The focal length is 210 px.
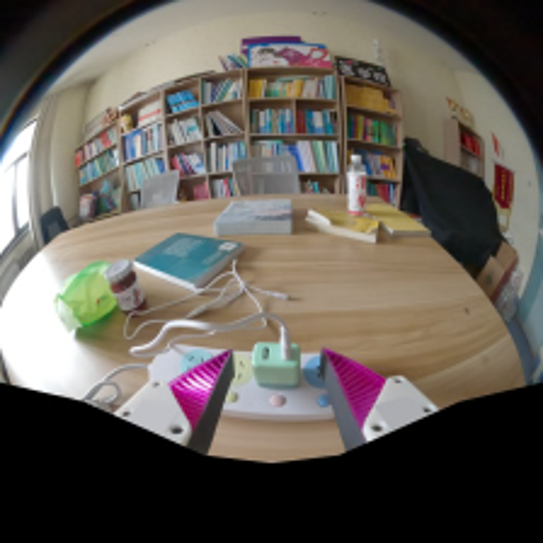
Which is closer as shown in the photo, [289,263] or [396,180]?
[289,263]

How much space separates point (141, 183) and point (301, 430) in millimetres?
2327

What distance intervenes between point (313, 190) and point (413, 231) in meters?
1.413

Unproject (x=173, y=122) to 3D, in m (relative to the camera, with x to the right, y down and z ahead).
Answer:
(-0.935, -1.408, 1.459)

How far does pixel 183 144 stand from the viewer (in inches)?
61.41

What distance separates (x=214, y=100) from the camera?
4.507 feet

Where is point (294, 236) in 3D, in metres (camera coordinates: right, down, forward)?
(0.059, -0.092, 0.555)

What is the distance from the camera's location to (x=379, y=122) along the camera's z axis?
1.433 metres

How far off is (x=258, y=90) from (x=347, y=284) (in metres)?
1.879

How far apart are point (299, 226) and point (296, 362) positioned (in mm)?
493

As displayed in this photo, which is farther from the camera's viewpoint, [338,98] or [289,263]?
[338,98]

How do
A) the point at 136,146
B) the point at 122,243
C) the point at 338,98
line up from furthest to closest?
the point at 136,146 > the point at 338,98 > the point at 122,243

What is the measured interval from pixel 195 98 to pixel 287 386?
85.42 inches

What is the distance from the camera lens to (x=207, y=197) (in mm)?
1869

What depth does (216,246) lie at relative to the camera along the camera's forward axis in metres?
0.483

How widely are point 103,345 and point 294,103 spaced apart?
6.558 feet

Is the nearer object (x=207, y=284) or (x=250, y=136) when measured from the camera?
(x=207, y=284)

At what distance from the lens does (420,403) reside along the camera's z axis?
6.2 centimetres

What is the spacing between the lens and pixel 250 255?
0.478 meters

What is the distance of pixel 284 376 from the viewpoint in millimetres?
172

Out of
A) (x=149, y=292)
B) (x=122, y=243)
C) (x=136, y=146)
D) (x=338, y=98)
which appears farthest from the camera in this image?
(x=136, y=146)

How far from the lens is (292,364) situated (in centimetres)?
16.4

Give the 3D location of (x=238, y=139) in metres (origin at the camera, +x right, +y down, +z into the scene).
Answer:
(-0.294, -1.166, 1.600)
